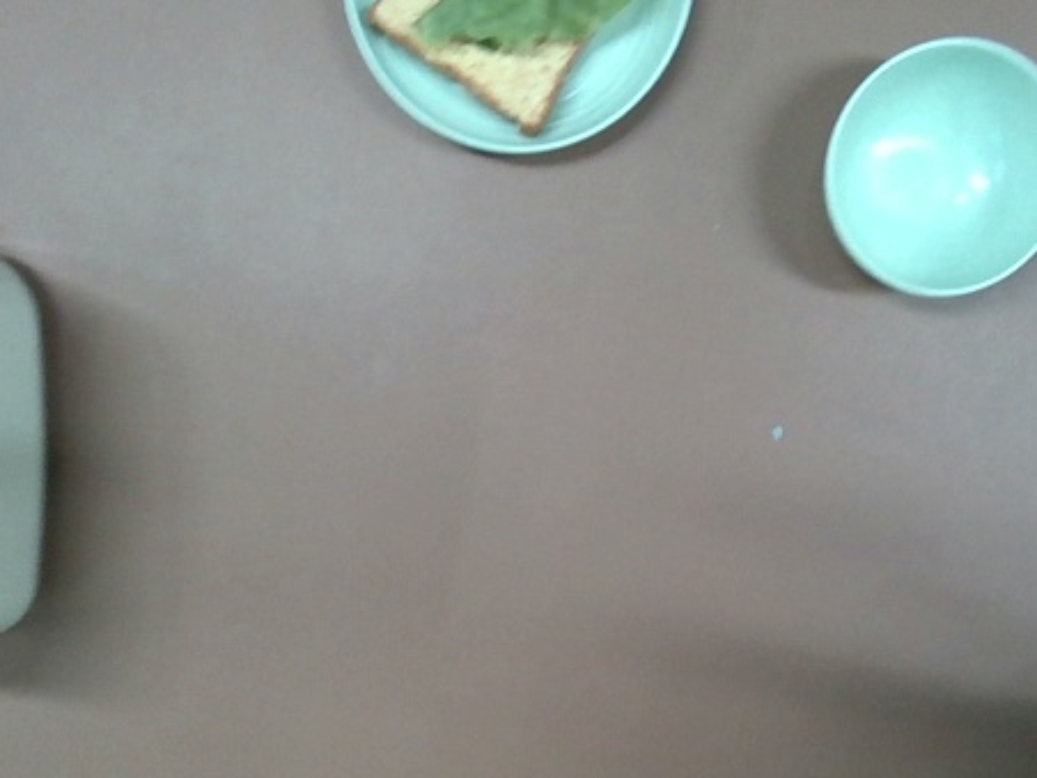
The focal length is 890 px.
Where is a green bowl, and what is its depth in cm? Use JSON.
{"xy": [950, 159], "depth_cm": 52.3}
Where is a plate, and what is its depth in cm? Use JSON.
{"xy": [634, 47], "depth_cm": 52.2}
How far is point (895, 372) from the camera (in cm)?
56.1
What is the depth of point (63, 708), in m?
0.615
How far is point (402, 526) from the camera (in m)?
0.586
